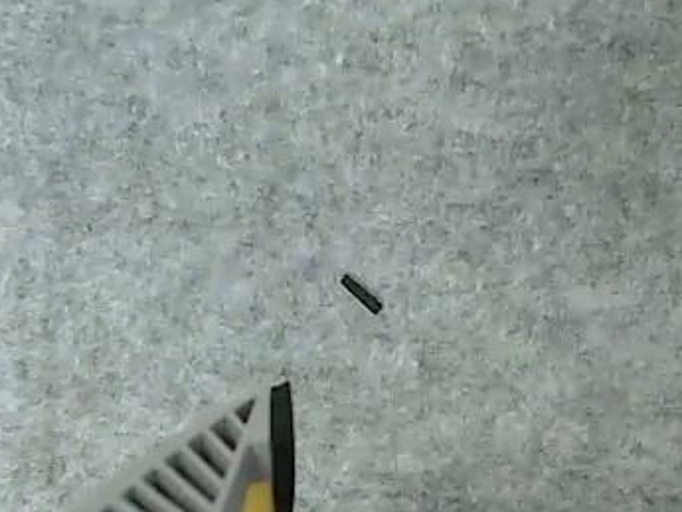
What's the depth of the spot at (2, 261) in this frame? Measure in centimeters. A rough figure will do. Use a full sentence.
The depth of the spot at (2, 261) is 22 cm.
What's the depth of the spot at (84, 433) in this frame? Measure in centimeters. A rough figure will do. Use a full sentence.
The depth of the spot at (84, 433) is 23 cm.
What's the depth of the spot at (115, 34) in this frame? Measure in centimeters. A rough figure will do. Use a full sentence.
The depth of the spot at (115, 34) is 21 cm.
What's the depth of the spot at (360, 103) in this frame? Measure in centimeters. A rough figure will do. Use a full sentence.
The depth of the spot at (360, 103) is 22 cm.
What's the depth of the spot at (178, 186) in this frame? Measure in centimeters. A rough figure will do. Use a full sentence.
The depth of the spot at (178, 186) is 22 cm.
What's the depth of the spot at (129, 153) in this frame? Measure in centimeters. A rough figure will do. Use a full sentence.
The depth of the spot at (129, 153) is 22 cm.
